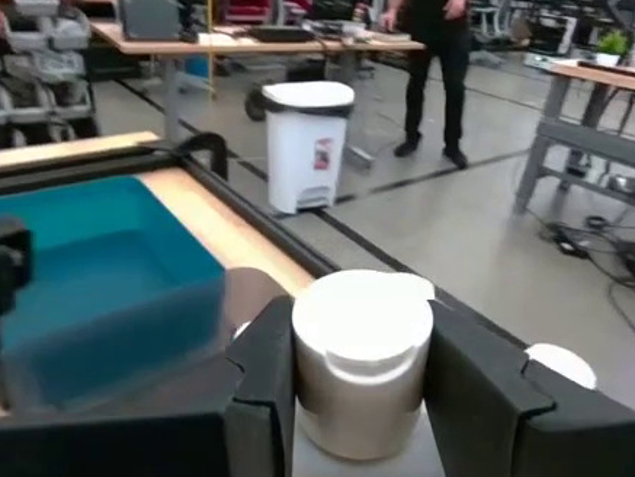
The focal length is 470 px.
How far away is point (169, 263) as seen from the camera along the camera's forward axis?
1.720 ft

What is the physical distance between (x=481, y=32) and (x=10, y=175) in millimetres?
6214

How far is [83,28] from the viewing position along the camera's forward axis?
1968 mm

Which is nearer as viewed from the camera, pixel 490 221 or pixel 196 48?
pixel 196 48

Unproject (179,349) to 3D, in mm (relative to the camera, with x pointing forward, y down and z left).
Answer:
(401, 95, 117)

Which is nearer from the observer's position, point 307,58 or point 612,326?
point 612,326

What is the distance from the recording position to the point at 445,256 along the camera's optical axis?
7.295ft

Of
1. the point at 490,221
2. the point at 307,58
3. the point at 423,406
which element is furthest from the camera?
the point at 307,58

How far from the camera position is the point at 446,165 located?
10.640ft

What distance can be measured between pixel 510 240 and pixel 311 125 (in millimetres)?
1167

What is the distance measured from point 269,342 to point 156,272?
0.475 metres

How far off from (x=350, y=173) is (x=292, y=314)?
2.941 meters

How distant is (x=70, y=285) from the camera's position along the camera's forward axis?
19.36 inches

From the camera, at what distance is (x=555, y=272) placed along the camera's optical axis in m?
2.170

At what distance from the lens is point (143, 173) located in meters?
0.739

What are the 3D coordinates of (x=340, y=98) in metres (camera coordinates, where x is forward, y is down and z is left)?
(2.264, -0.676, -0.113)

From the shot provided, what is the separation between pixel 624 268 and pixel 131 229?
237.6cm

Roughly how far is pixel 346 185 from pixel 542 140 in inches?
43.41

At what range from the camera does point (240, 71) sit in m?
4.779

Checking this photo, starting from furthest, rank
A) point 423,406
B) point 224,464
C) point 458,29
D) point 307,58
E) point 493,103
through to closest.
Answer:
point 493,103, point 307,58, point 458,29, point 423,406, point 224,464

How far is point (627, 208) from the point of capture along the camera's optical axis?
2.750 metres

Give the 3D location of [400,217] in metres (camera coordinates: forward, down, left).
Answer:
(2.527, -0.114, -0.445)

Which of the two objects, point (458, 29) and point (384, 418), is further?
point (458, 29)
